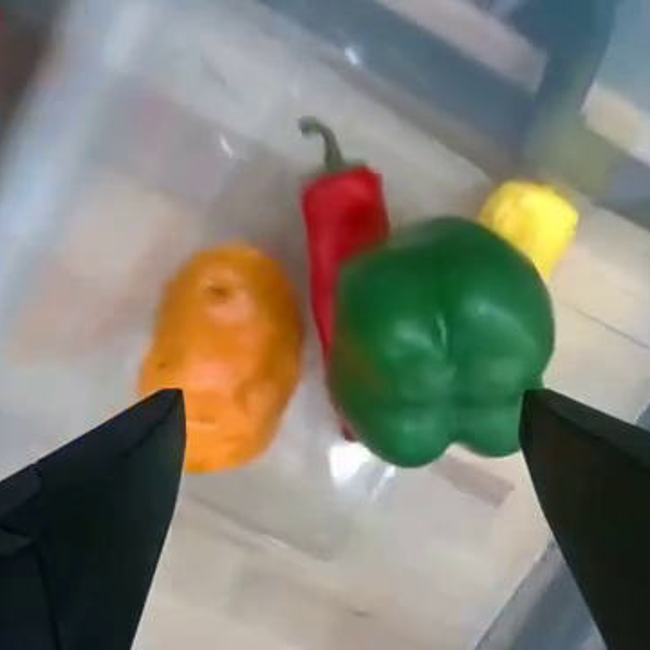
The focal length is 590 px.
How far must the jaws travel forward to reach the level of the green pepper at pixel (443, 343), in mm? 62 mm
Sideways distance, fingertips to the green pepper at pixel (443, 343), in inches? 1.1 in to the right
